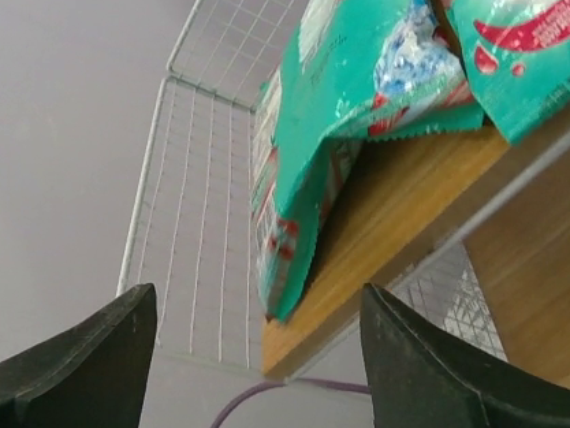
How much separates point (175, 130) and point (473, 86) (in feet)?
0.695

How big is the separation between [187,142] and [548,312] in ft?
0.757

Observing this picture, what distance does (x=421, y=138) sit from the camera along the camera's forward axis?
0.599 feet

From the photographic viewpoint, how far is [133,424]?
12.0 cm

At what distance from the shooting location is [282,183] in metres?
0.195

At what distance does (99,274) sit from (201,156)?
0.339 m

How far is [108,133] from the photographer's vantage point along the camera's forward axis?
1.918 ft

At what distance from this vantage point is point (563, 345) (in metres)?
0.295

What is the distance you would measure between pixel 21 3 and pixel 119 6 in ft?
0.322

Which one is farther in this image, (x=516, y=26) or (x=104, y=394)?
(x=516, y=26)

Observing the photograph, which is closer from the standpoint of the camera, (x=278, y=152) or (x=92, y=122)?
(x=278, y=152)

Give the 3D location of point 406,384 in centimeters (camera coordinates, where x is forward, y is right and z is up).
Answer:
(10.0, 2.3, -3.2)

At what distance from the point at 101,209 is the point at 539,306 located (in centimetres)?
45.1

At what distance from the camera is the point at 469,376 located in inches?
3.31

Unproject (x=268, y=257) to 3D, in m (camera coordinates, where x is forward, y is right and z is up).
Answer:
(0.201, -0.006, -0.016)

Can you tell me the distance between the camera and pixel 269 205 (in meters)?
0.205

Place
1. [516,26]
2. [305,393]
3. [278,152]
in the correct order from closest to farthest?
[516,26], [278,152], [305,393]

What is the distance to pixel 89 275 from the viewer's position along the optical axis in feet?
1.958

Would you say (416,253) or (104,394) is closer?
(104,394)

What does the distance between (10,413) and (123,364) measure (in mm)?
49

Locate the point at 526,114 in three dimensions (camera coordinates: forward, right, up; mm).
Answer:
(131, 58, 24)

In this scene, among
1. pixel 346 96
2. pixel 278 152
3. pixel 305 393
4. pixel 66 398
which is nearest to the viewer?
pixel 66 398

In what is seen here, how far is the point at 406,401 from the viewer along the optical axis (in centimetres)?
10.0
